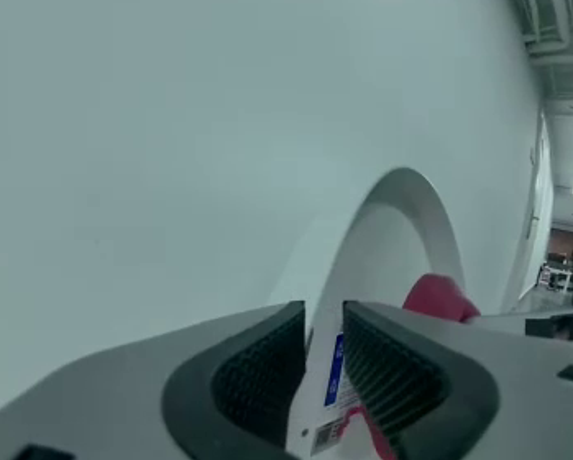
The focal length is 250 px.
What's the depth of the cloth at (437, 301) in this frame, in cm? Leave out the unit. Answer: 18.4
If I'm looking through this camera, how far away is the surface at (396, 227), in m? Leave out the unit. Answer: 0.294
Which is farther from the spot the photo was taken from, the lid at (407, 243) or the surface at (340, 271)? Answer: lid at (407, 243)
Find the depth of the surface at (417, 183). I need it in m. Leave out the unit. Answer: 0.278
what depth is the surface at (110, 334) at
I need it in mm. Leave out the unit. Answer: 223
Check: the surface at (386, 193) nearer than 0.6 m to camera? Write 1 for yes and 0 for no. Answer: 1
